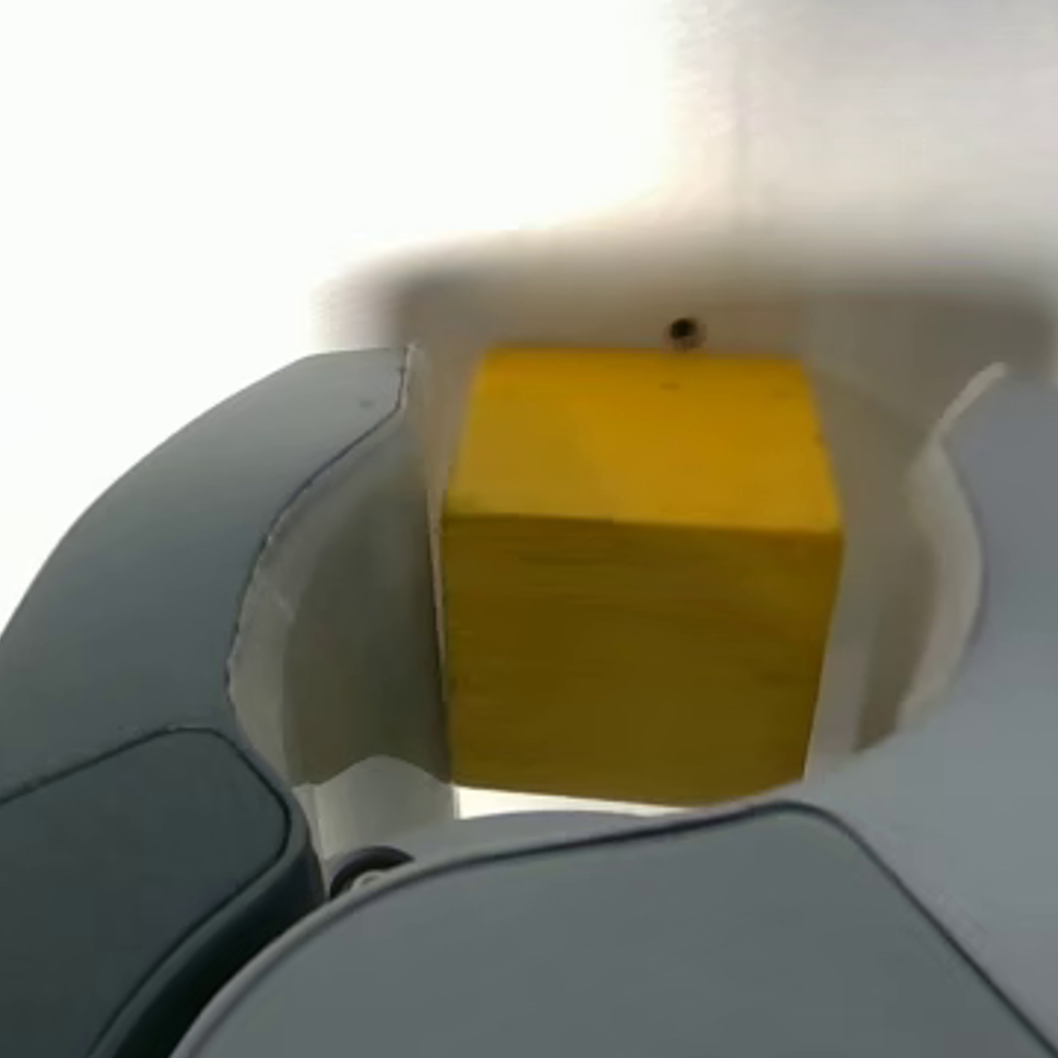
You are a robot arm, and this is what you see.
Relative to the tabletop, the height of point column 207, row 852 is 0.095 metres.
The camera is 0.138 metres above the tabletop.
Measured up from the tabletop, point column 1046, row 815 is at 0.091 metres.
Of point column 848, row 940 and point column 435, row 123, point column 848, row 940 is higher.
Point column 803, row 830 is 0.093 metres above the tabletop.
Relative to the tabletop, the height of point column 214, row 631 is 0.078 metres.
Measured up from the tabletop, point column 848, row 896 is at 0.097 metres.
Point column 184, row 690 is 0.083 metres above the tabletop.
